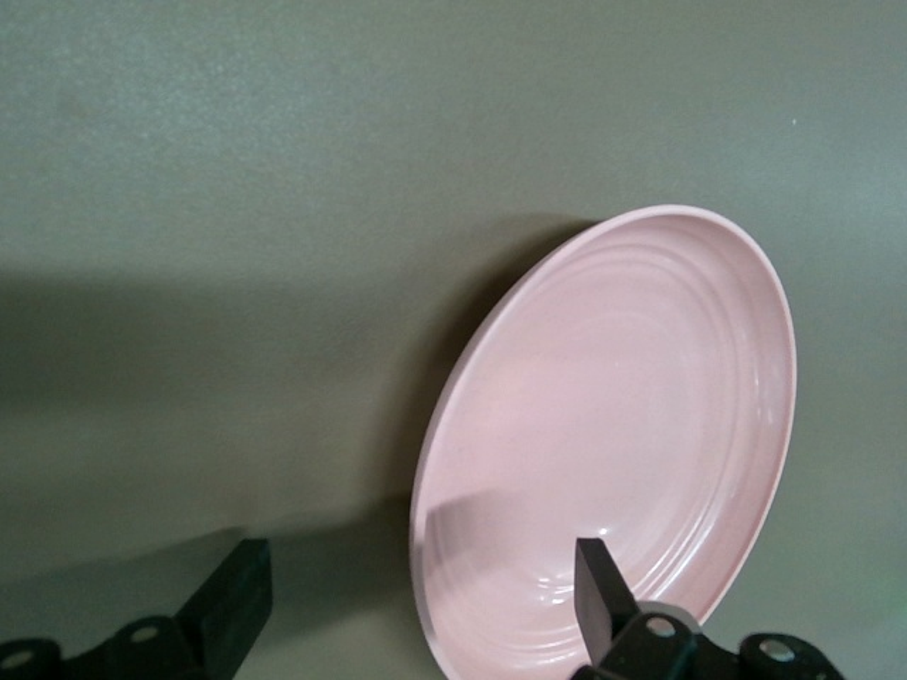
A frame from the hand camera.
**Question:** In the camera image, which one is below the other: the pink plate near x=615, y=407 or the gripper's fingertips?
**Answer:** The gripper's fingertips.

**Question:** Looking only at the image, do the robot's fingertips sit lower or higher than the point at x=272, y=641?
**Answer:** Higher.

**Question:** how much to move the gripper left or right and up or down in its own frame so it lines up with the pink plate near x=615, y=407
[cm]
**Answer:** 7.4 cm right and 3.2 cm up.

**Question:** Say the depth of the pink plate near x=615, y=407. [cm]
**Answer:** 22.3 cm.

